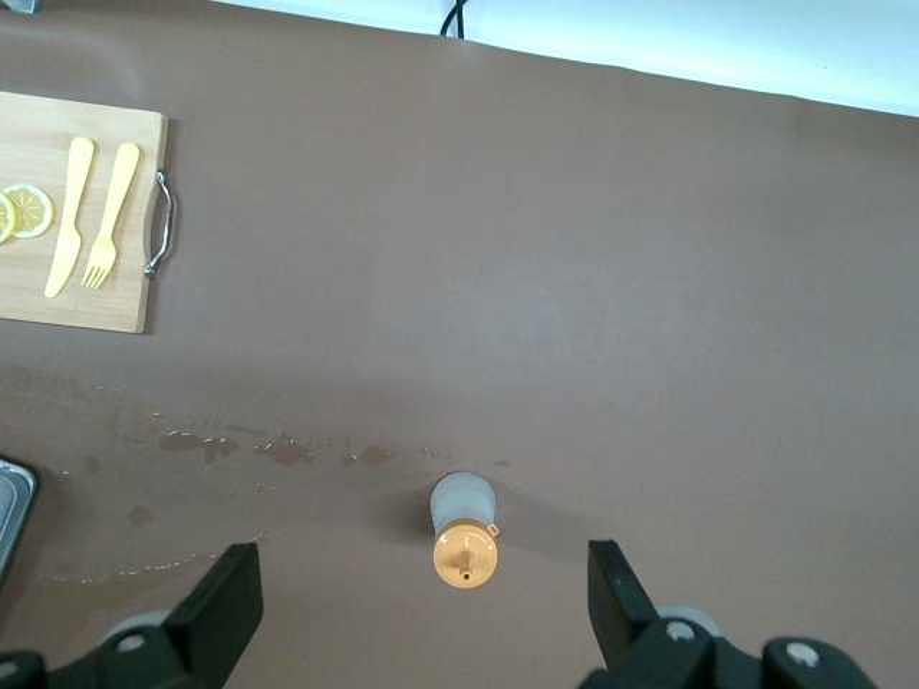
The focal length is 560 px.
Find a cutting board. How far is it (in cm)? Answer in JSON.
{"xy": [39, 128], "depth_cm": 58.7}
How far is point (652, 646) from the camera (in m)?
0.10
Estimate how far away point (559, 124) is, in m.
0.62
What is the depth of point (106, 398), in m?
0.61
